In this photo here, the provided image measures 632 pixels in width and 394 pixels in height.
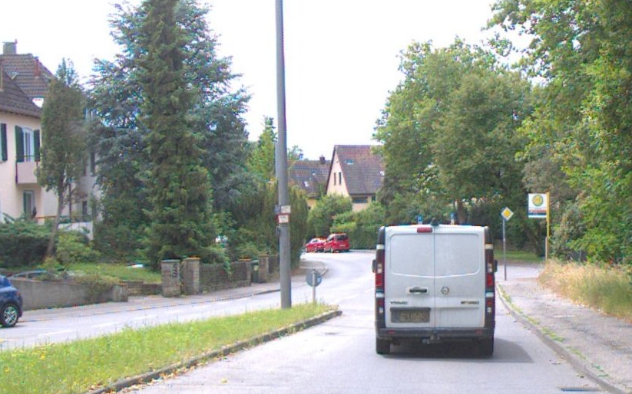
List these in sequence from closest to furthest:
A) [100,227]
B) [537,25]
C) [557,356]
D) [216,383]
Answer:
[216,383] < [557,356] < [537,25] < [100,227]

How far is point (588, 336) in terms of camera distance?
21.0m

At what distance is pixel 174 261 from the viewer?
1919 inches

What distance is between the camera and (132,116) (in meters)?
66.1

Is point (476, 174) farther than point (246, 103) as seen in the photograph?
Yes

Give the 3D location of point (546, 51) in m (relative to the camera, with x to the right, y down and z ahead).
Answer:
(5.77, -3.49, 30.80)

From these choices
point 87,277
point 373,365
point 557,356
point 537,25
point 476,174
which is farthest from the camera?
point 476,174

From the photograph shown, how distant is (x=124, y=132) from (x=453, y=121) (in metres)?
21.7

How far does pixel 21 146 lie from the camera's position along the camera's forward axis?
2304 inches

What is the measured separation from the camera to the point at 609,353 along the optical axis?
1776cm

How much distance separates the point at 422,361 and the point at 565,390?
3957 millimetres

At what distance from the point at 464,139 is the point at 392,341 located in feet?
196

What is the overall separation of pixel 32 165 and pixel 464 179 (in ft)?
97.5

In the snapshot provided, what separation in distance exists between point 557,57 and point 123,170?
139ft

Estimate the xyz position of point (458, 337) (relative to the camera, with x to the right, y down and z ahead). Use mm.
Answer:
(2071, 1958, 17953)

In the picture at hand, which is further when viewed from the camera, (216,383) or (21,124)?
(21,124)

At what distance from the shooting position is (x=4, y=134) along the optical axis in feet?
185

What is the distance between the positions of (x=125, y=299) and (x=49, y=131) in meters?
10.7

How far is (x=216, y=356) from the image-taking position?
18.0 meters

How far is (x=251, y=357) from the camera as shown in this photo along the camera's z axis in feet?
61.6

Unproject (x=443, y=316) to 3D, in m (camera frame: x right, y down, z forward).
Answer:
(1.86, 1.67, 18.04)

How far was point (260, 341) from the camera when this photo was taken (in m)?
21.2
